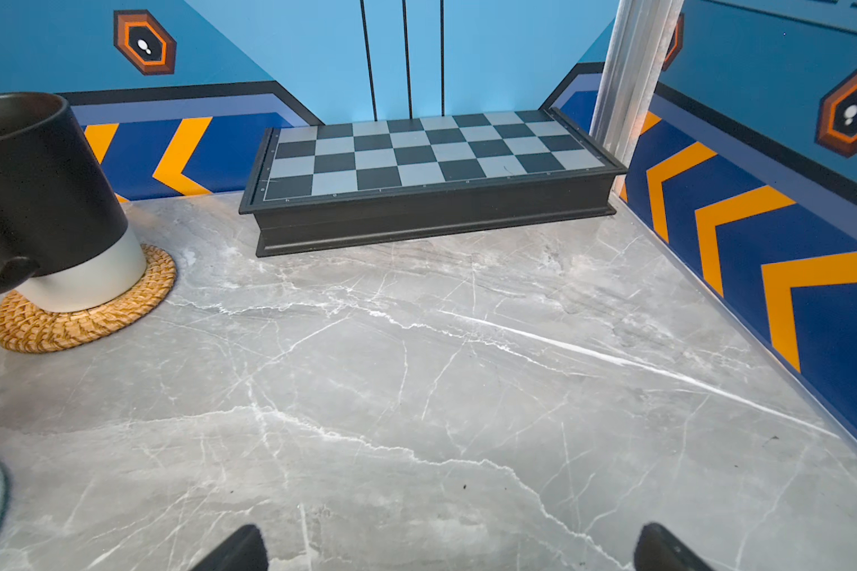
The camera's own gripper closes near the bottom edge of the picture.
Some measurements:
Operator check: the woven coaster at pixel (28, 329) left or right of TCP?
Easy: left.
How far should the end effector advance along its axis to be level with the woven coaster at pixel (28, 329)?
That'd be 158 mm.
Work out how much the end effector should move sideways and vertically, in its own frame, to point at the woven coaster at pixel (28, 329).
It's 267 mm left and 24 mm down in the gripper's frame.
